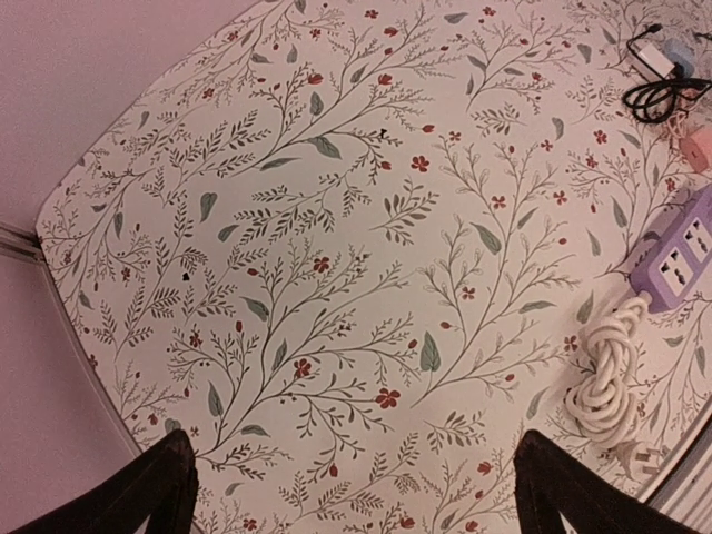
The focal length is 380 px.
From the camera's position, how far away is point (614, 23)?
1.140 ft

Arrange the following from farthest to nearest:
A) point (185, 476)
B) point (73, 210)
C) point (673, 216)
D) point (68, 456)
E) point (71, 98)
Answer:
1. point (73, 210)
2. point (71, 98)
3. point (673, 216)
4. point (68, 456)
5. point (185, 476)

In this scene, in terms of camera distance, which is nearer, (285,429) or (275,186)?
(285,429)

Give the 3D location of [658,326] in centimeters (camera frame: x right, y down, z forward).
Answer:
(28.8, 6.2, 27.5)

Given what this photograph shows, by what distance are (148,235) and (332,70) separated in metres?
0.261

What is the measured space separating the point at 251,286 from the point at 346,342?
9.8cm

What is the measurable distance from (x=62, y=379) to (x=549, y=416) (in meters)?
0.503

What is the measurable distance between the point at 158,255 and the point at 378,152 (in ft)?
0.790

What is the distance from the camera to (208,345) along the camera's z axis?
0.325 m

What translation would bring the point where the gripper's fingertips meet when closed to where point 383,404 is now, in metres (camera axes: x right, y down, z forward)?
(0.025, 0.065, 0.204)

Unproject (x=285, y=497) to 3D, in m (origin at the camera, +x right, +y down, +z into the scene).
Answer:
(-0.060, 0.209, 0.288)

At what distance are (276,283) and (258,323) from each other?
0.127 feet

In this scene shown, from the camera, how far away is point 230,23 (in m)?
0.411

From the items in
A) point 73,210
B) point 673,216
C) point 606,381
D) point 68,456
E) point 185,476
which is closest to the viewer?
point 185,476

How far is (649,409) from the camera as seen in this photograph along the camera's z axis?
26.0cm

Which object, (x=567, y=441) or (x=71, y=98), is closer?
(x=567, y=441)

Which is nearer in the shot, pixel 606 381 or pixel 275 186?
pixel 606 381

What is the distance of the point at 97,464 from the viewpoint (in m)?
0.289

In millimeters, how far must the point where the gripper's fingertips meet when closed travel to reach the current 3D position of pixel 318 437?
228

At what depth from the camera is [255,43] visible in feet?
1.299

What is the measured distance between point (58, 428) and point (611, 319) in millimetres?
521

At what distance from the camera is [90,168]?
392mm

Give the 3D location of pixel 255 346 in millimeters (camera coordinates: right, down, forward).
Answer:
(-85, 75, 320)

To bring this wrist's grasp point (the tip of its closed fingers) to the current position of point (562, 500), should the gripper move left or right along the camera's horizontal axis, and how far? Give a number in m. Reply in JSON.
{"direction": "right", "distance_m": 0.047}

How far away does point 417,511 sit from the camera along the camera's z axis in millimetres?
272

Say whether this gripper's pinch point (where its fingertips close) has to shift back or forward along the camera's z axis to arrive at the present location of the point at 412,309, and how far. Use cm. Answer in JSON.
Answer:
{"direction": "forward", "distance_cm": 21.7}

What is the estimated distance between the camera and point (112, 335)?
341 mm
